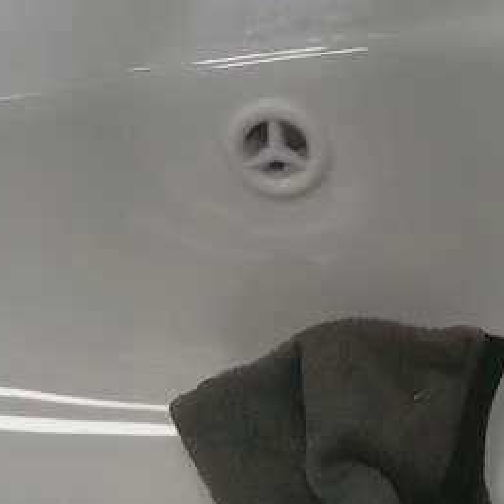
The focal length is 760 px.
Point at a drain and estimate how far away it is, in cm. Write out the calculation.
Position in the image: (277, 148)
Edge pixels: (239, 112), (312, 185)
Size in the image = √((312 - 239)² + (185 - 112)²) = 103 px
Physical size ≈ 2.8 cm
Distance from the camera = focal length · physical size / size in the image = 760 · 2.8 / 103 = 20.7 cm
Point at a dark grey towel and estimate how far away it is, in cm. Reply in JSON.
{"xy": [345, 436], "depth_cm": 20.6}
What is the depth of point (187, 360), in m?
0.255
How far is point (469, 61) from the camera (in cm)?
19.5
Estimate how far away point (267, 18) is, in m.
0.215
